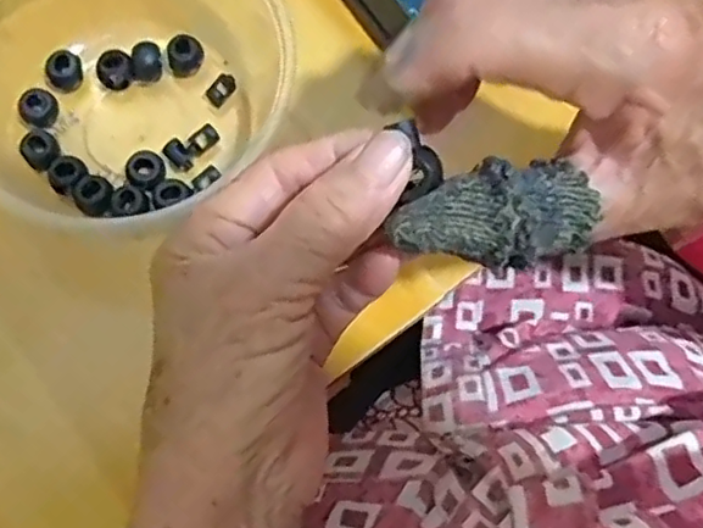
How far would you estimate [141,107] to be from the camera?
1.125 ft

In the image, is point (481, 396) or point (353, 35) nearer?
point (481, 396)

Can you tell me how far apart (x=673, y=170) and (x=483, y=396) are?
0.389 ft

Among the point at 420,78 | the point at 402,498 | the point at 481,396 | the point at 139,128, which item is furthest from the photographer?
the point at 139,128

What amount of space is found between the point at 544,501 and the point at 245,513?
0.101m

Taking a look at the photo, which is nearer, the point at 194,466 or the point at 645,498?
the point at 194,466

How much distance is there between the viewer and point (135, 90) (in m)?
0.346

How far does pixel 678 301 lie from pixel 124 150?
282mm

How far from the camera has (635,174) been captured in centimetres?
21.6

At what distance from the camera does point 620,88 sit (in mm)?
198

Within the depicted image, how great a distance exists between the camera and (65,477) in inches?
11.31

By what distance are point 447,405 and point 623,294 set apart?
0.136m

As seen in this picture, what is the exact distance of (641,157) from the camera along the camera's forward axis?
0.213 m

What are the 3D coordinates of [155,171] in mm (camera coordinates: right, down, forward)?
(-89, -41, 320)

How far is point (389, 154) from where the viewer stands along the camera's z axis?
21.2cm

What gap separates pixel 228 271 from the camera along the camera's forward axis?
20.1 centimetres

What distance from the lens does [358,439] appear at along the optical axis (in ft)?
1.012

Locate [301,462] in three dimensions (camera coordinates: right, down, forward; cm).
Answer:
(-1.5, 5.9, 21.0)

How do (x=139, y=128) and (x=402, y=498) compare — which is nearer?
(x=402, y=498)

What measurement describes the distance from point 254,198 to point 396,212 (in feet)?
0.151

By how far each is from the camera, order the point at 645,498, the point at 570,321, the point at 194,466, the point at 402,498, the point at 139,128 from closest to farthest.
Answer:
the point at 194,466 < the point at 645,498 < the point at 402,498 < the point at 139,128 < the point at 570,321

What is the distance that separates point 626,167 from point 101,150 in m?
0.225

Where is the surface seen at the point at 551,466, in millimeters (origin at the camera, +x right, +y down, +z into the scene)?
(68, 70, 251)
